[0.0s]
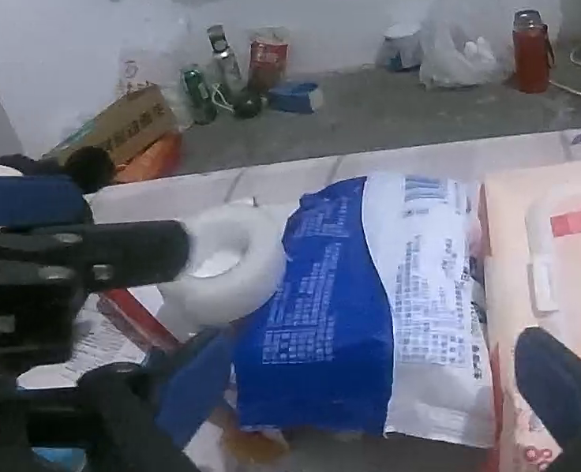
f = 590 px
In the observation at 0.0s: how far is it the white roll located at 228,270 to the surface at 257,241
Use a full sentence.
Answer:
The actual distance between the white roll located at 228,270 and the surface at 257,241 is close to 0.6 inches.
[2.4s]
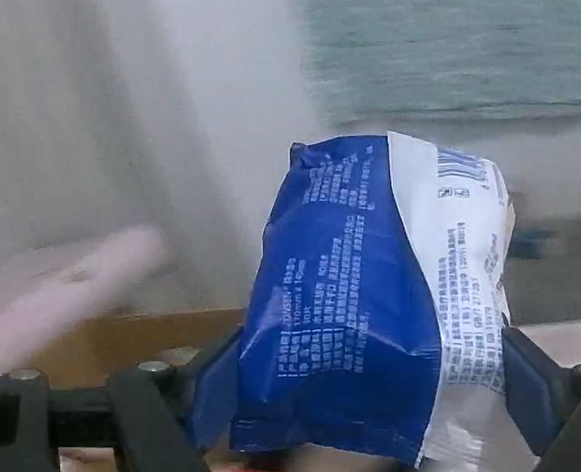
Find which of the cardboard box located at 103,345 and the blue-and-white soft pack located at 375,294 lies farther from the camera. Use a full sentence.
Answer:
Of the cardboard box located at 103,345 and the blue-and-white soft pack located at 375,294, the more distant from the viewpoint is the cardboard box.
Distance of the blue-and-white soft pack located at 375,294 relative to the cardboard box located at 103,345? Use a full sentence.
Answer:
distance from the cardboard box located at 103,345 to the blue-and-white soft pack located at 375,294 is roughly 23.8 inches
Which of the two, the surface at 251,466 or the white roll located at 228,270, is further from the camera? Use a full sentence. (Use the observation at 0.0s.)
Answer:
Comparing the surface at 251,466 with the white roll located at 228,270, the object at greater depth is the surface at 251,466.
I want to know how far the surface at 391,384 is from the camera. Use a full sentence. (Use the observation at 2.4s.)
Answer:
Relative to the camera, the surface at 391,384 sits at a depth of 4.7 inches.
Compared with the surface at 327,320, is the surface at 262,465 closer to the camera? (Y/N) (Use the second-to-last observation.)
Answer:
N
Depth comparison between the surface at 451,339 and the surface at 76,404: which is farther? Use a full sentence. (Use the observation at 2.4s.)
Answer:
Between the surface at 451,339 and the surface at 76,404, the one lying at greater depth is the surface at 451,339.
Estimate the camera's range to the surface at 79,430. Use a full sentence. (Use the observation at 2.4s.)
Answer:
The camera depth at the surface at 79,430 is 3.5 inches.
